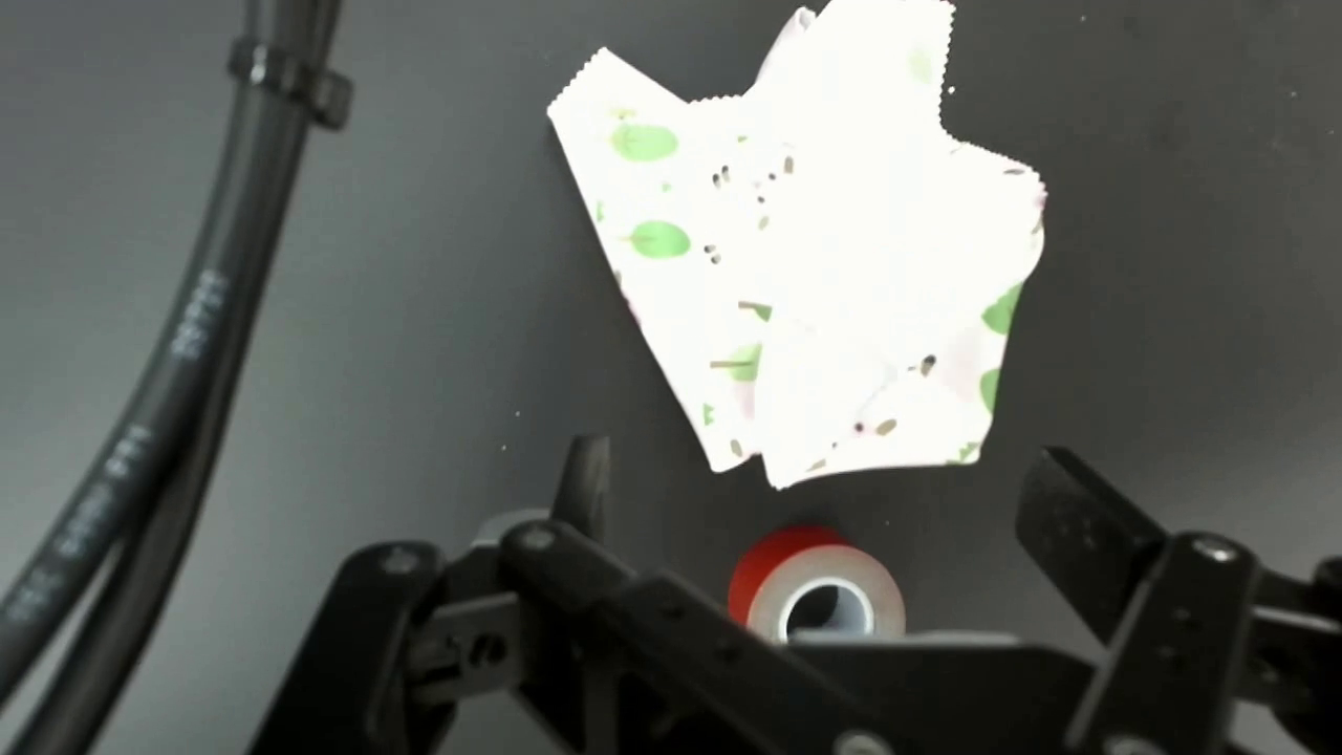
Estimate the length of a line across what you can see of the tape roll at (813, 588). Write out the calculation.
Physical size: about 5.3 cm
Edge pixels: (730, 587), (894, 581)
Size in pixels = sqrt((894 - 730)^2 + (587 - 581)^2) = 164 px
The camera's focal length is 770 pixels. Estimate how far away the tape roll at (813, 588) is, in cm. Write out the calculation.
Depth = focal length * physical size / size in pixels = 770 * 5.3 / 164 = 24.9 cm
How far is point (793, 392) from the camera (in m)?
0.215
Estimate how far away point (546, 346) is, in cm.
24.4
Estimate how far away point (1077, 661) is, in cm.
9.4
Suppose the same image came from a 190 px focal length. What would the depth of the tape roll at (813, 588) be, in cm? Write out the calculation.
Depth = focal length * physical size / size in pixels = 190 * 5.3 / 164 = 6.1 cm
